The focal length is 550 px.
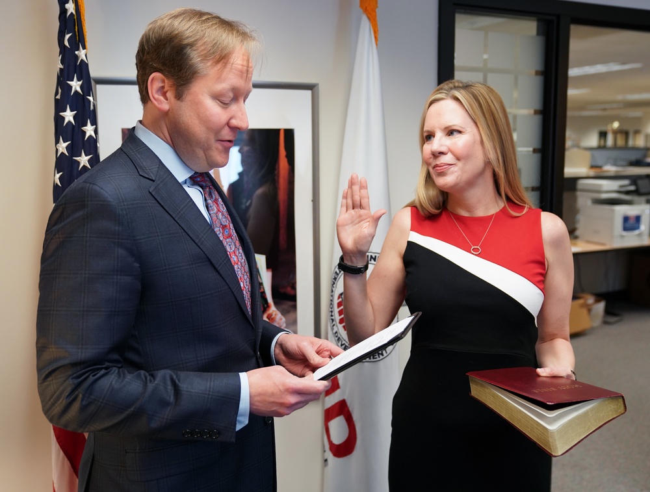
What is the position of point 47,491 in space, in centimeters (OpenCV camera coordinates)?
(-104, 92, 208)

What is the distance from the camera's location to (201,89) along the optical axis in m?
1.08

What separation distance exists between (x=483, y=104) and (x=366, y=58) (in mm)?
764

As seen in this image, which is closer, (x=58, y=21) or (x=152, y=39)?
(x=152, y=39)

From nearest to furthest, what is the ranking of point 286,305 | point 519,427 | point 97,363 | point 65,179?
point 97,363 < point 519,427 < point 65,179 < point 286,305

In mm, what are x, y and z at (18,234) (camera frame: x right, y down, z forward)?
(-1094, -42, 1973)

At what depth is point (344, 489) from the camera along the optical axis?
2.31 metres

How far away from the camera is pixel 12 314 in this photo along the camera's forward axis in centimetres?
199

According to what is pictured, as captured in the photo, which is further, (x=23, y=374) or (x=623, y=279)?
(x=623, y=279)

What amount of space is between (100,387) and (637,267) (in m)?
6.72

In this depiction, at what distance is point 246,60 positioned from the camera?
44.5 inches

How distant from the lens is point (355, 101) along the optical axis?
2.24 m

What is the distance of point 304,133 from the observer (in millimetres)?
2301

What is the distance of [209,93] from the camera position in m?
1.09

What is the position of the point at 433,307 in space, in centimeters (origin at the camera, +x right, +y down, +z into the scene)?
(30, 17, 154)

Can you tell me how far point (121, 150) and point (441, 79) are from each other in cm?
176

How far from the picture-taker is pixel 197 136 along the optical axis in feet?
3.63

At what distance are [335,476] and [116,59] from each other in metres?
1.86

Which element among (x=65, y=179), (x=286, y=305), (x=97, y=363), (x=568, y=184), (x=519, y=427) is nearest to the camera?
(x=97, y=363)

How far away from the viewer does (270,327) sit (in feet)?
4.78

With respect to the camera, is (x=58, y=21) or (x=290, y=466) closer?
(x=58, y=21)

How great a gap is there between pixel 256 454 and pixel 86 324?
0.54 m

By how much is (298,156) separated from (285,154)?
0.05 metres
